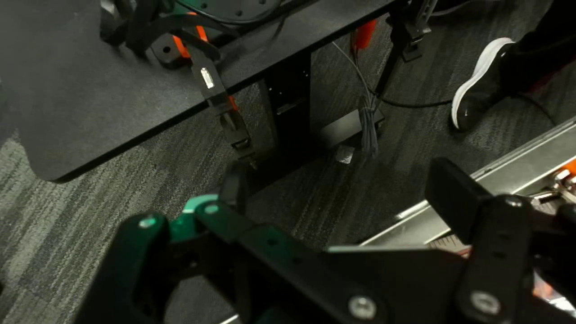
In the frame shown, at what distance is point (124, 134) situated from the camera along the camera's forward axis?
316 millimetres

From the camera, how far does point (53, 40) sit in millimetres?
348

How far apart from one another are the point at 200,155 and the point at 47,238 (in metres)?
0.565

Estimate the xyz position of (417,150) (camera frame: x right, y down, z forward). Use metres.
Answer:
(0.414, -0.027, 1.073)

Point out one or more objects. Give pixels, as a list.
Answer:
- drawer (535, 162)

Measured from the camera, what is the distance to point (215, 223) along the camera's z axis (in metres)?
0.106

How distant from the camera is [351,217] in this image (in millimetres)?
1024

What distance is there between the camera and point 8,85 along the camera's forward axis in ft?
1.111

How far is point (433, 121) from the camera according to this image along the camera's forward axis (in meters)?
1.095

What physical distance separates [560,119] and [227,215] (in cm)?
132.5

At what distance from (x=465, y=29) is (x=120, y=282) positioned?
4.518 ft

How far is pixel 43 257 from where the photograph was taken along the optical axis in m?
1.065

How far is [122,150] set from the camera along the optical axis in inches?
12.55

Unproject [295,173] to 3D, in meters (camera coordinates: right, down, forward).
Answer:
(0.014, 0.049, 1.077)

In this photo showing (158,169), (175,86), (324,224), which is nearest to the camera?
(175,86)

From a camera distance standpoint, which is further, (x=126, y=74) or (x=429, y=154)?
(x=429, y=154)

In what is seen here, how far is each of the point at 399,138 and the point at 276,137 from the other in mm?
491

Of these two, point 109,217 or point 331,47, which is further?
point 331,47
